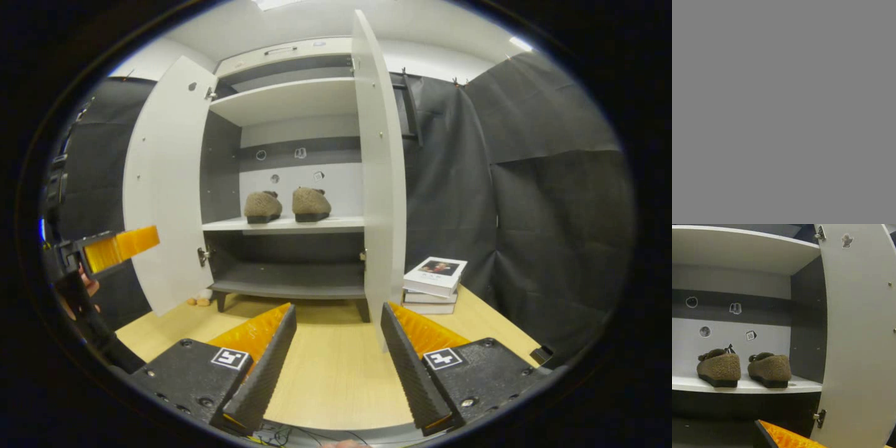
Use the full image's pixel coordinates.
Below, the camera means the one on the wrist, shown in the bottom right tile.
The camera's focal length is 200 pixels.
how much further is the point at (803, 372) than the shoe cabinet seen at (738, 246) from the cam
A: 27.4 cm
B: 13.3 cm
C: 6.5 cm

B

how much further is the point at (817, 295) than the point at (702, 373) from the cam
A: 8.6 cm
B: 13.4 cm
C: 20.7 cm

B

Roughly how far is the point at (735, 268) from the shoe cabinet seen at (738, 246) in the actual scene?
A: 17.3 cm
B: 11.6 cm

A

Which one's further back, the point at (796, 244) or the point at (802, 289)?
A: the point at (802, 289)
B: the point at (796, 244)

A

Tell me the distance from the viewpoint to the point at (710, 284).
A: 65.3 cm
B: 124.5 cm

A

Tell me how far into the scene the point at (735, 268) sits, measured from the camera.
A: 40.7 cm
B: 68.8 cm
C: 14.3 cm
D: 24.1 cm

B

What is the direct line distance between the point at (796, 244) and the point at (702, 373)?
A: 25.0 cm
B: 48.5 cm

B

